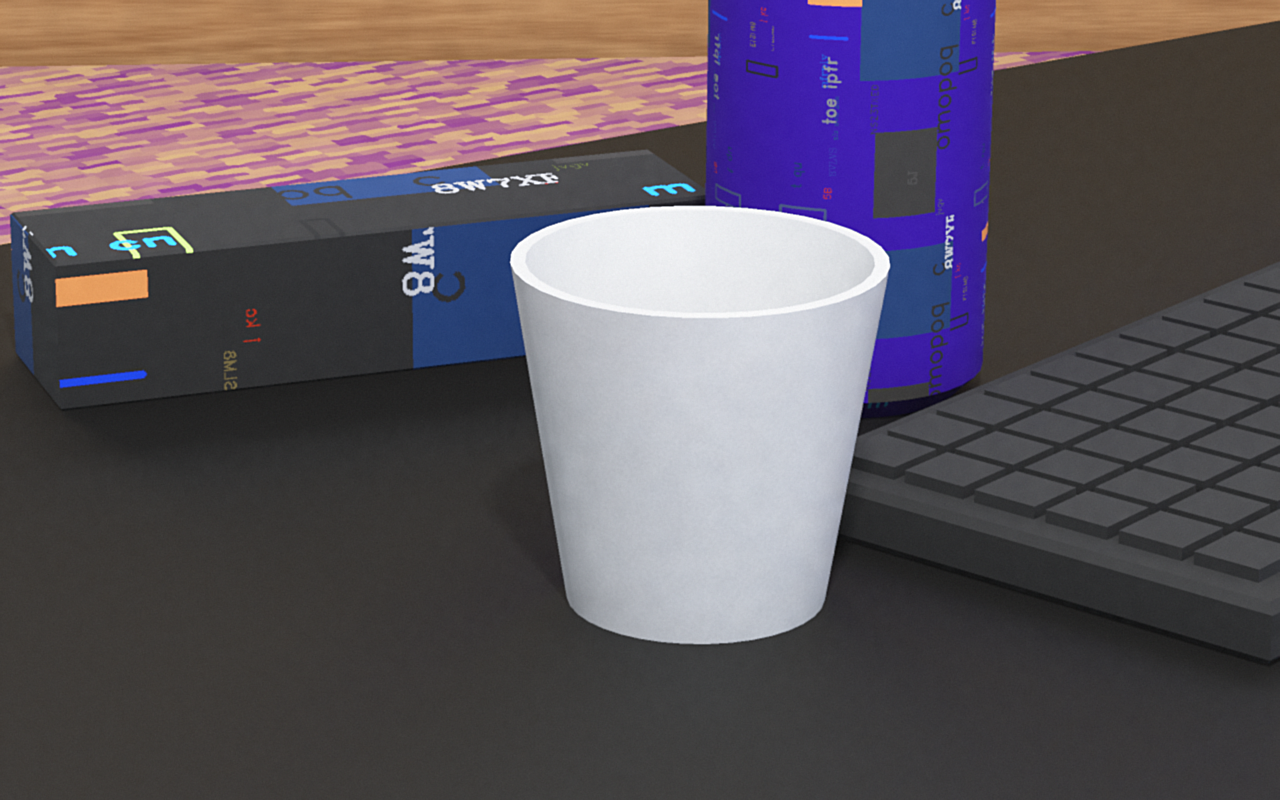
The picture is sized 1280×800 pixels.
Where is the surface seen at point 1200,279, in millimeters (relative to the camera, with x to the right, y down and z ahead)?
(151, -33, 1106)

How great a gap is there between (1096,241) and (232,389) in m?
0.264

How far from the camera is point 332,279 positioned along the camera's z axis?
1011mm

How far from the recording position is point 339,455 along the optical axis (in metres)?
0.968

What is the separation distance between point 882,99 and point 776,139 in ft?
0.090

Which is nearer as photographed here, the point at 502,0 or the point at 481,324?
the point at 481,324

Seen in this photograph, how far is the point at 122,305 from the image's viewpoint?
0.993m

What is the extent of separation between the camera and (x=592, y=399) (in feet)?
2.758

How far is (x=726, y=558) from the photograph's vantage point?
85.0cm

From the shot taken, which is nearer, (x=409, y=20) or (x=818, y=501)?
(x=818, y=501)

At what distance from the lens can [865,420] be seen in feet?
3.263

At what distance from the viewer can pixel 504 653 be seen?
854mm

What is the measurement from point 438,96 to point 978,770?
2.905 m

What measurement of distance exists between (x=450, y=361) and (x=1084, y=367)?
162mm

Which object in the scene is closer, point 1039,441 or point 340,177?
point 1039,441

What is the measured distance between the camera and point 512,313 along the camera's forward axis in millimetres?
1032

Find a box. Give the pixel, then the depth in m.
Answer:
(298, 276), 1.008 m

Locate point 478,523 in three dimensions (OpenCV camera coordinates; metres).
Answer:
(-0.037, 0.028, 0.926)
